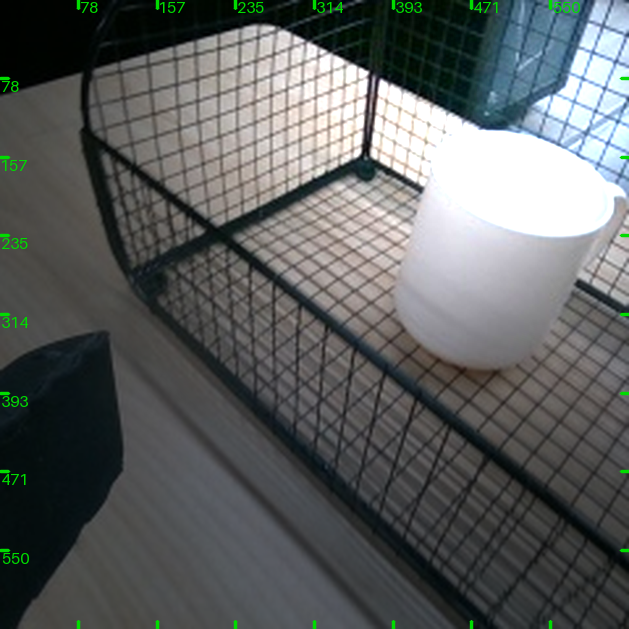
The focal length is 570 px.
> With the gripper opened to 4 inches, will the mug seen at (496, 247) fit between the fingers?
Yes.
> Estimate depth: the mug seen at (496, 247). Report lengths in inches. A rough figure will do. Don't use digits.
Nine inches.
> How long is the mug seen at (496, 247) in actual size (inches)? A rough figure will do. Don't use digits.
Five inches.
